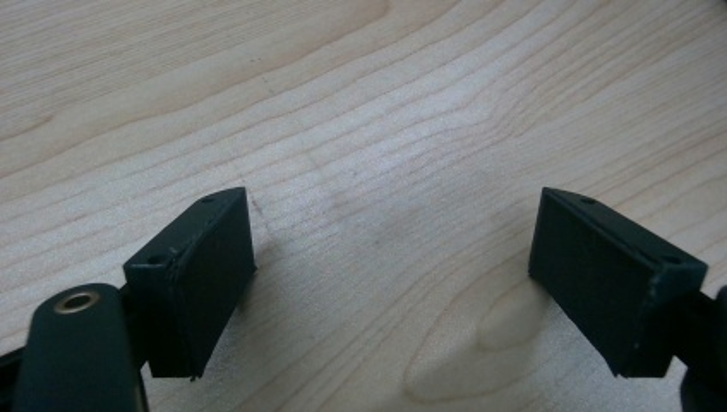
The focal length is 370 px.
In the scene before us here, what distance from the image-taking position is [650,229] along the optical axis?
0.353ft

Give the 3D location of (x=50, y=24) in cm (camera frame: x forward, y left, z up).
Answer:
(14.4, 12.2, 7.1)

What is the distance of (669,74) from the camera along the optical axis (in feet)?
0.442

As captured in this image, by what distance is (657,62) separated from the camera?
0.451ft

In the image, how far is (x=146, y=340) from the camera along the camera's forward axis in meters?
0.064

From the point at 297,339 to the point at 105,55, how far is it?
0.127m

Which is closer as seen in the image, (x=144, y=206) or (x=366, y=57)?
(x=144, y=206)

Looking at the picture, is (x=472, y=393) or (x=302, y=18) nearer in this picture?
(x=472, y=393)

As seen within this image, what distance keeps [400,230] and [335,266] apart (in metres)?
0.021

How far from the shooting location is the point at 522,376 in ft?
0.295

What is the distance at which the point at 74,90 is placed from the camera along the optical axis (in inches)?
5.11

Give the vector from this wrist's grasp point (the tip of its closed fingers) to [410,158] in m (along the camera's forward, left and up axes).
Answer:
(0.006, -0.005, 0.017)

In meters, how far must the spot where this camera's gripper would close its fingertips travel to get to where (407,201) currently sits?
0.005

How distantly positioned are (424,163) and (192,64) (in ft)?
0.303

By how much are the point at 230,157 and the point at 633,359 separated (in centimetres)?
11.2

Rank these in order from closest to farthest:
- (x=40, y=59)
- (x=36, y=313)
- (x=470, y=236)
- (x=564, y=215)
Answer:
(x=36, y=313) < (x=564, y=215) < (x=470, y=236) < (x=40, y=59)

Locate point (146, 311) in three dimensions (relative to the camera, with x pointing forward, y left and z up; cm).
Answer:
(6.2, 3.7, -1.8)

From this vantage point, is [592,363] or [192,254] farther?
[592,363]

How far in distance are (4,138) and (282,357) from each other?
0.117m

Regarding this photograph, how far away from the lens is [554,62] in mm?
137

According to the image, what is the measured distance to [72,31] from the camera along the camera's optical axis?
143mm

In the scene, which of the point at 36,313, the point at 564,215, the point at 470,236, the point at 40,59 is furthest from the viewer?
the point at 40,59

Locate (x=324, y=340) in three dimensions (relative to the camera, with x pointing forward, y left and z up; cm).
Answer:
(9.4, 1.0, -3.4)

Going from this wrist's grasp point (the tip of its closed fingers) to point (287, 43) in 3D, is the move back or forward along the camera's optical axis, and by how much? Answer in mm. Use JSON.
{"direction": "forward", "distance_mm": 29}

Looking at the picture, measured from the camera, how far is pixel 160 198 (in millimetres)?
111

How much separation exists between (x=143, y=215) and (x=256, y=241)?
35 millimetres

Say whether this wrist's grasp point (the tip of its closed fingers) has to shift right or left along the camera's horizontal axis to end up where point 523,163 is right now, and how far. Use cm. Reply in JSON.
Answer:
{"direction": "right", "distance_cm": 4.1}
